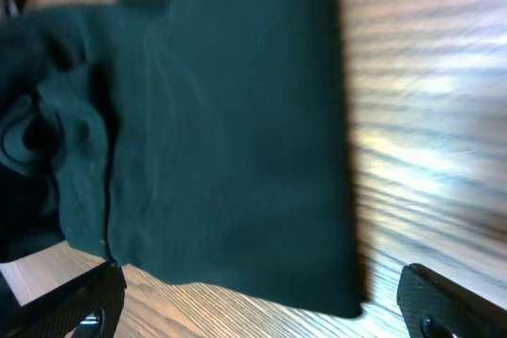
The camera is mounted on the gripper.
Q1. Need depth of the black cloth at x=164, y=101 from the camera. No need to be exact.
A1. 20 centimetres

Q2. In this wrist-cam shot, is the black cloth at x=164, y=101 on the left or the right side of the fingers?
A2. left

